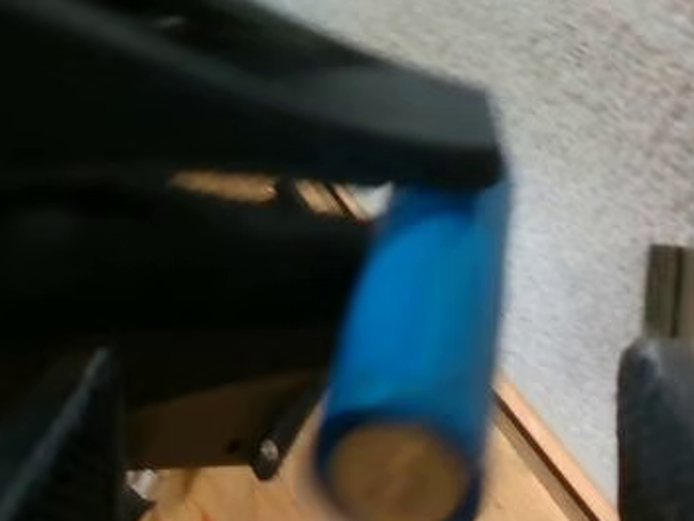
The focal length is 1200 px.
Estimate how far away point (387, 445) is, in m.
0.12
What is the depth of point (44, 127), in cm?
14.2
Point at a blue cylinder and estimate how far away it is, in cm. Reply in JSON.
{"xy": [399, 456], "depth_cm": 11.7}
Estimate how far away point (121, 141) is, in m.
0.14
